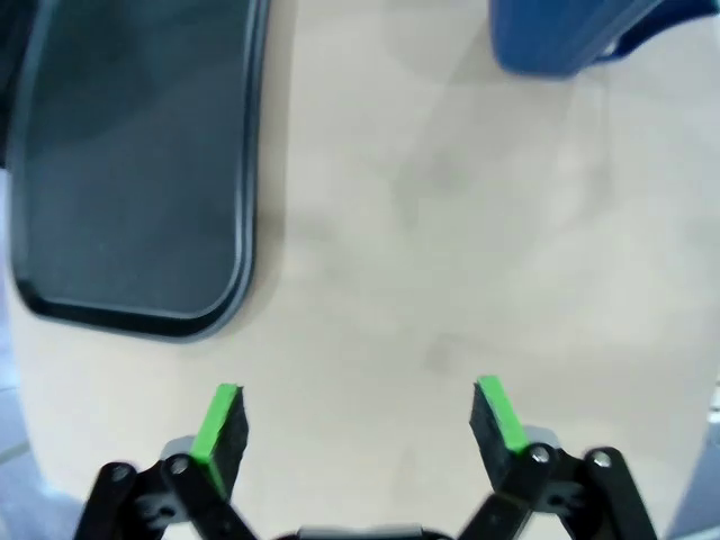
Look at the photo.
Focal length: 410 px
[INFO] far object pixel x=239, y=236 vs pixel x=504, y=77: pixel x=239, y=236
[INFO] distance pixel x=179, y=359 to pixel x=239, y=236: 97 millimetres
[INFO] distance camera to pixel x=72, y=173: 255 millimetres
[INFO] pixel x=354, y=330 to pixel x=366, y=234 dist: 53 millimetres
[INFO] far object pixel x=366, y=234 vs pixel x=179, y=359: pixel x=179, y=359
